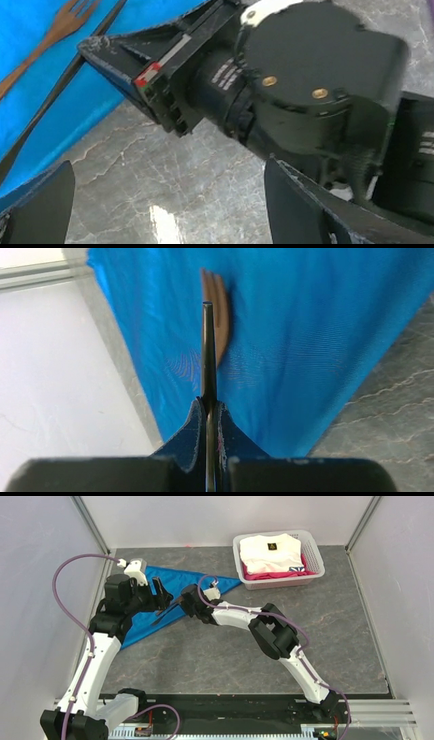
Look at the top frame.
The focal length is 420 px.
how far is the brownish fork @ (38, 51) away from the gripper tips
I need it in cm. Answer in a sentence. The straight-line distance between the gripper tips and the brownish fork @ (38, 51) is 25.4 cm.
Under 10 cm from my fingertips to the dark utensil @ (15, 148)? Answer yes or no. No.
